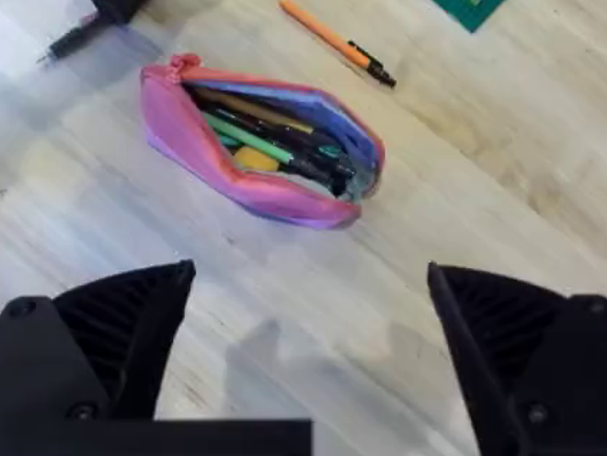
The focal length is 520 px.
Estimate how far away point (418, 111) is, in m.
0.53
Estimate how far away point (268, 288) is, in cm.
48.7
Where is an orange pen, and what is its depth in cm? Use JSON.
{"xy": [348, 48], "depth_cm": 52.4}
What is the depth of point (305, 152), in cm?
47.3
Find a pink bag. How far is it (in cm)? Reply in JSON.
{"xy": [278, 195], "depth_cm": 42.2}
